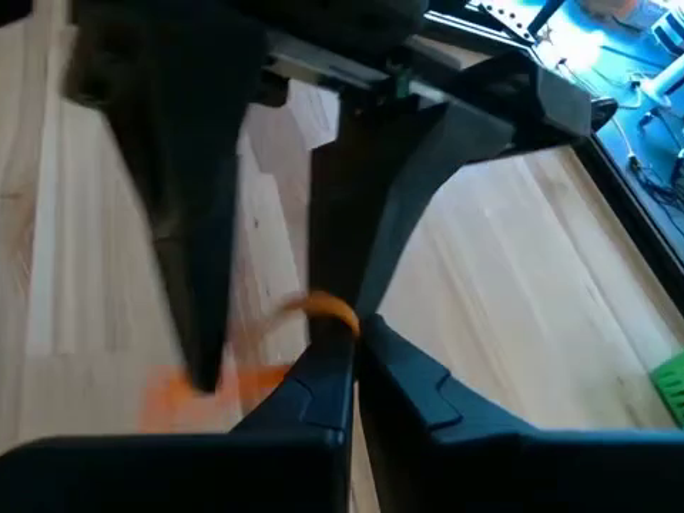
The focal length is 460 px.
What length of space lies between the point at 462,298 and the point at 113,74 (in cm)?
26.0

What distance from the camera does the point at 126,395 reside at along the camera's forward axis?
19.0 cm

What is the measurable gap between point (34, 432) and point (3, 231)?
0.094 metres

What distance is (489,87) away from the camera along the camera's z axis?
0.137m

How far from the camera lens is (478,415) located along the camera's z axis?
0.204 ft

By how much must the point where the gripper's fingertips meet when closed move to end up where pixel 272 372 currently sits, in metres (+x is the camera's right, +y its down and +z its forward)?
(-0.038, 0.038, 0.116)

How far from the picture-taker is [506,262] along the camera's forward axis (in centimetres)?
35.4

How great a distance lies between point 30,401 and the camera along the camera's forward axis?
6.80 inches

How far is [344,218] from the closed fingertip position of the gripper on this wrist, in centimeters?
3.5

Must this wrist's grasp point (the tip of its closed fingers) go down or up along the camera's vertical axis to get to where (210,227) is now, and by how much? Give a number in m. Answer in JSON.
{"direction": "up", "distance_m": 0.025}

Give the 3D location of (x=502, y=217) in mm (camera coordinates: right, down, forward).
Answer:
(130, -32, 386)

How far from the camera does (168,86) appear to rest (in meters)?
0.082

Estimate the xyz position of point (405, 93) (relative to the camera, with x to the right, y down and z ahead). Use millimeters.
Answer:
(17, -44, 126)

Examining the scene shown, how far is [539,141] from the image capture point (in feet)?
0.491

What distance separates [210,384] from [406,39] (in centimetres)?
9.6

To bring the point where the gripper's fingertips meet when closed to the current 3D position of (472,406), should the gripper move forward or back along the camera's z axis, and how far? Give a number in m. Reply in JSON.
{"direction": "back", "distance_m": 0.044}

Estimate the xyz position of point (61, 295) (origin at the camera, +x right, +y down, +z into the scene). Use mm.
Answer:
(-125, 18, 199)

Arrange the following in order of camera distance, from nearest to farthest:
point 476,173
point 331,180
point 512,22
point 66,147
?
point 331,180, point 66,147, point 476,173, point 512,22

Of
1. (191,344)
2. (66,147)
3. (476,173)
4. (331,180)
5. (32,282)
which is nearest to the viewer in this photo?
(191,344)

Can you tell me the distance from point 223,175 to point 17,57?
0.255m

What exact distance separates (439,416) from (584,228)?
429mm

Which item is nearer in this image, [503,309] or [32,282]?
[32,282]

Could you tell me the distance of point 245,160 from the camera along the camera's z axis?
293mm

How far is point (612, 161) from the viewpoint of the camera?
48.8 centimetres

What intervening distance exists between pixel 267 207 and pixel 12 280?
13.8 cm

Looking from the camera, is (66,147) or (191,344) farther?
(66,147)
